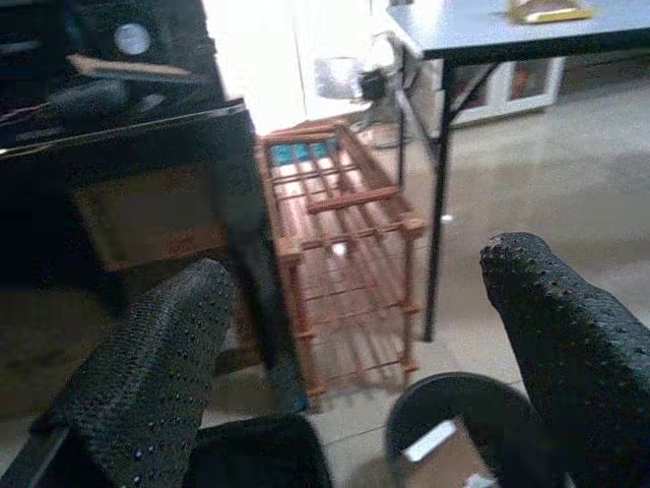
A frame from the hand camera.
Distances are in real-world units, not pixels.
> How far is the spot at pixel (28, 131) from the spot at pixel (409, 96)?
842 millimeters.
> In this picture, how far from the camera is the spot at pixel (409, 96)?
1060 millimeters.
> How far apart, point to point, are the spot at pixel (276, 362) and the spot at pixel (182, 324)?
726 millimeters.
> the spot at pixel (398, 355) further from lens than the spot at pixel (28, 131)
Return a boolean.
True
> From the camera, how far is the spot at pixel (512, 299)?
84 millimeters.
